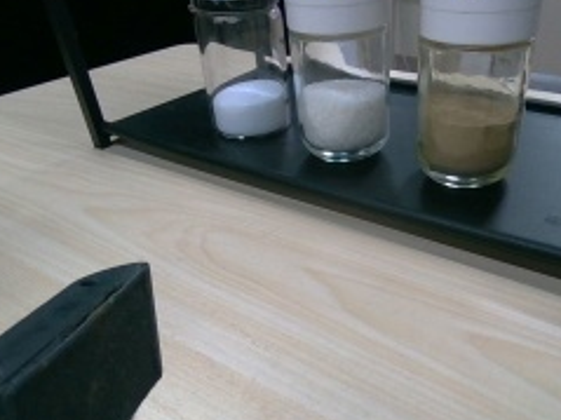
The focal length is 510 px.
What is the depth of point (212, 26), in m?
0.328
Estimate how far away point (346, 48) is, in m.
0.285
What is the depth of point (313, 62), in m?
0.293
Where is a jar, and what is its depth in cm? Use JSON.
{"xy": [339, 5], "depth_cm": 27.0}
